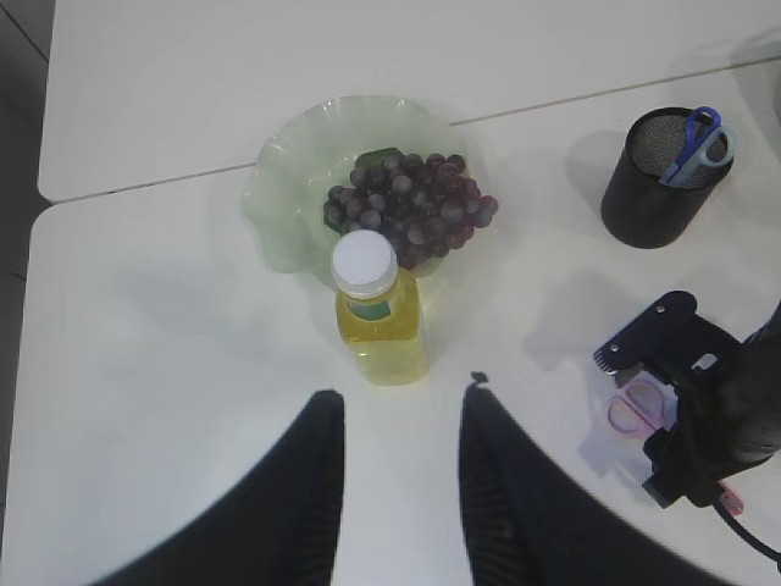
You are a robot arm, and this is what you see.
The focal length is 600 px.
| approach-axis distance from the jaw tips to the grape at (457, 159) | 44.5 centimeters. |
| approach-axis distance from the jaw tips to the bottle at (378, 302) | 25.8 centimeters. |
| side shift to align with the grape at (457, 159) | 5.4 centimeters to the right. |
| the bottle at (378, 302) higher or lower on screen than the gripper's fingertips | Higher. |
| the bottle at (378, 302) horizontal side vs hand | Left. |
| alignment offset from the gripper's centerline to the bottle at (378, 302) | 1.2 centimeters to the left; 8.1 centimeters down. |
